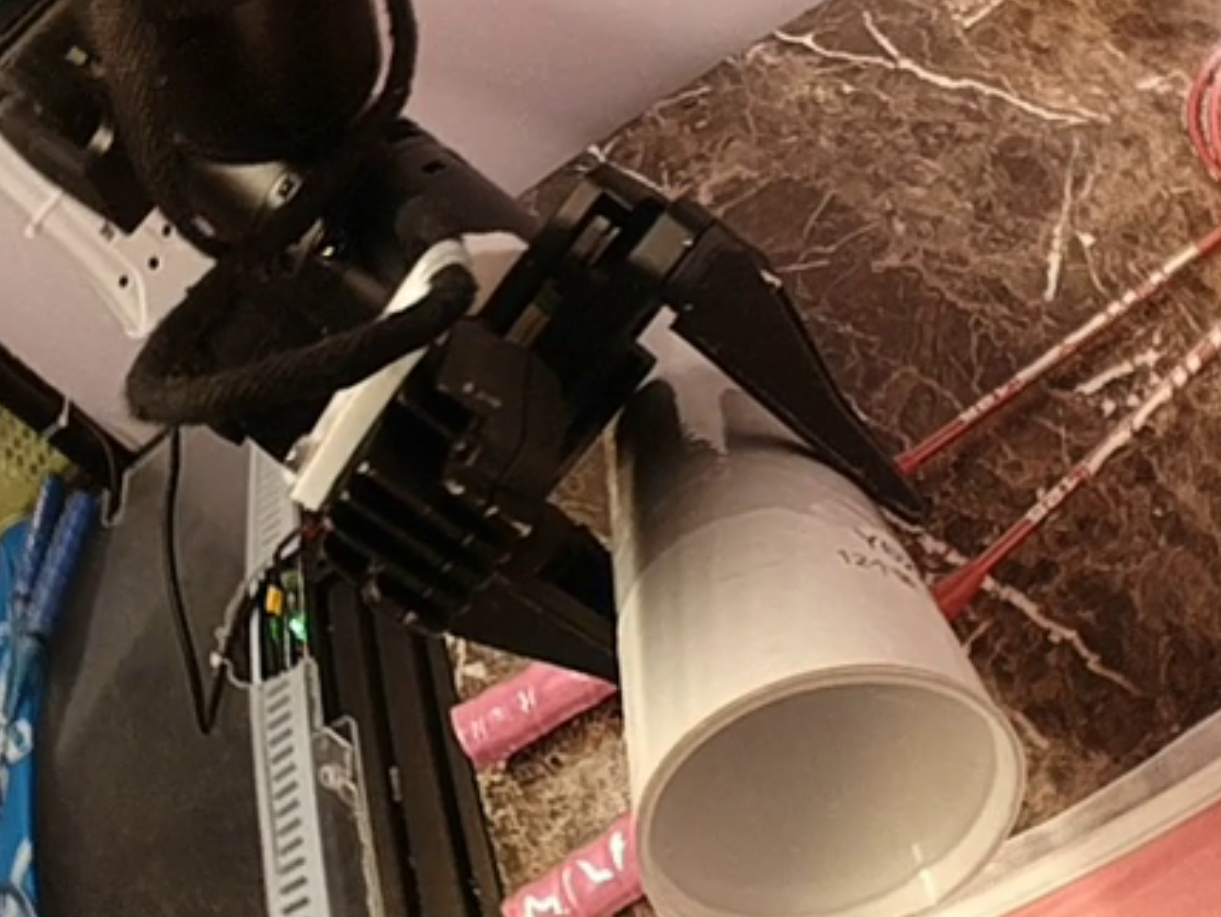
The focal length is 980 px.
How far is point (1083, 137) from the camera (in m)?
0.43
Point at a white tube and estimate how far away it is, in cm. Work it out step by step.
Location: (824, 753)
Edge pixels: (621, 653), (943, 621)
Size in the image = sqrt((943 - 621)^2 + (653 - 621)^2) = 324 px
Physical size: about 5.7 cm
Distance = focal length * physical size / size in the image = 980 * 5.7 / 324 = 17.2 cm
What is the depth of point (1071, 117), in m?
0.44
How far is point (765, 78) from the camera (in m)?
0.61
